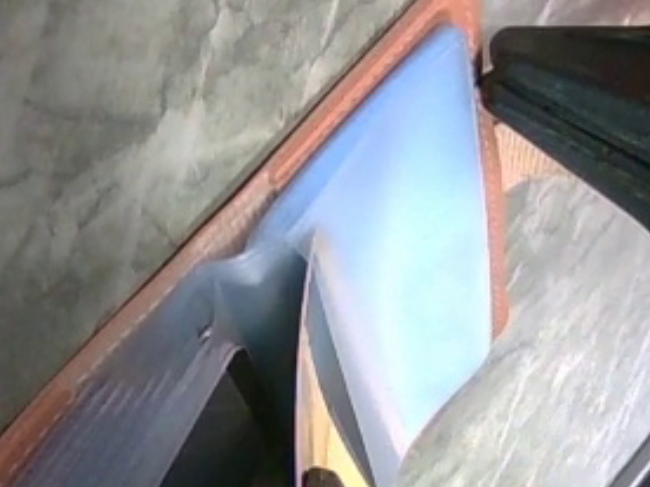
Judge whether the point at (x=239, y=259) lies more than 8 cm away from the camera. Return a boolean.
true
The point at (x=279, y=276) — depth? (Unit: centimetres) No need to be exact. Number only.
15
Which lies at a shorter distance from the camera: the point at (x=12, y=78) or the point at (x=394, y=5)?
point at (x=12, y=78)
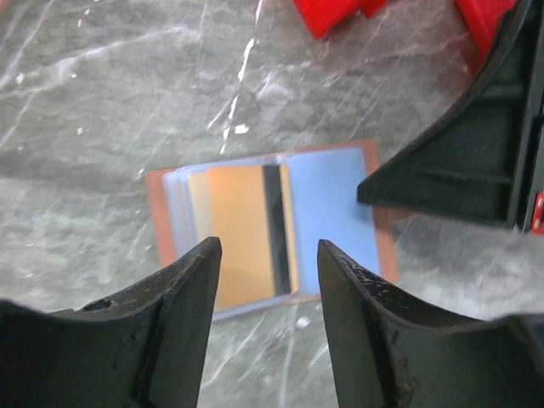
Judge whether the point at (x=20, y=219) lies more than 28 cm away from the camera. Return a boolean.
false
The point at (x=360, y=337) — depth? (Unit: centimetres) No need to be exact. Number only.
7
